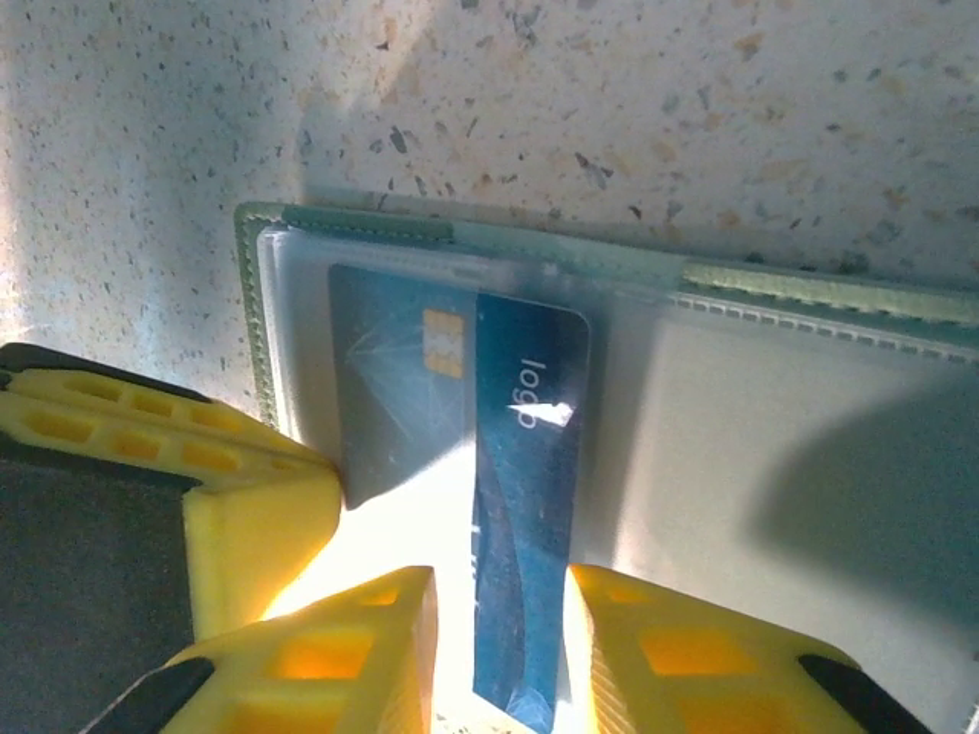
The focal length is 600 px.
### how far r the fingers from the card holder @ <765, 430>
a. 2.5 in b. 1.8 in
b. 1.8 in

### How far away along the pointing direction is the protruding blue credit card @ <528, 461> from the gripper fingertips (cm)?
1.4 cm

